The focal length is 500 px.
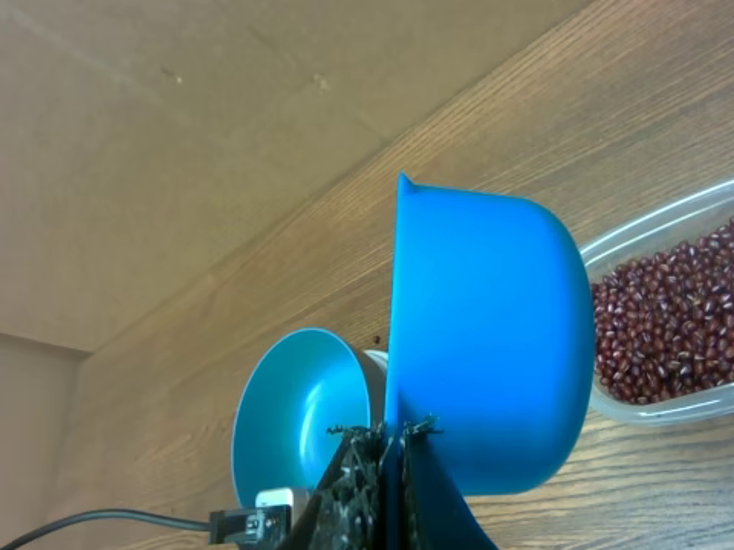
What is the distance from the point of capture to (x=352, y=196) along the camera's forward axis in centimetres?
61.5

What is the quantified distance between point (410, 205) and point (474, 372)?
0.039 m

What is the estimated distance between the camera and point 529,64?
48.6cm

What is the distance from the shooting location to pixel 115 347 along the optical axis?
97.2cm

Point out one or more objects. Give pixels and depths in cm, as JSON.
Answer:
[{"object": "small blue scoop", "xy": [488, 359], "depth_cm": 9.5}, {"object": "bright blue bowl", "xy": [298, 436], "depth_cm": 47.3}]

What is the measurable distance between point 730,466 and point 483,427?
28.2 centimetres

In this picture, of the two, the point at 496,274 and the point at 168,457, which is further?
the point at 168,457

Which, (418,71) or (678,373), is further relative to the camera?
(418,71)

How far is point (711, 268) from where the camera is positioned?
0.924 feet

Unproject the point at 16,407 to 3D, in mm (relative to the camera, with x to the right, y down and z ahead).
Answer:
(-648, 245, 959)

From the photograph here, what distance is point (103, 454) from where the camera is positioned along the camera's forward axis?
857mm

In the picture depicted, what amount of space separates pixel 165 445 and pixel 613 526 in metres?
0.615

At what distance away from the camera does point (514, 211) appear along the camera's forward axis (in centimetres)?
11.4

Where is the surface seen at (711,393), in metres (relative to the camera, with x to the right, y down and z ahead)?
(0.177, 0.061, 0.242)

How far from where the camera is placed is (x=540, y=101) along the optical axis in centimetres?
46.3

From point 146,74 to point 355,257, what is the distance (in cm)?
28.2

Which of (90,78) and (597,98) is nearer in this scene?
(597,98)

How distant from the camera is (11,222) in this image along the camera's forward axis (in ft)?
2.216
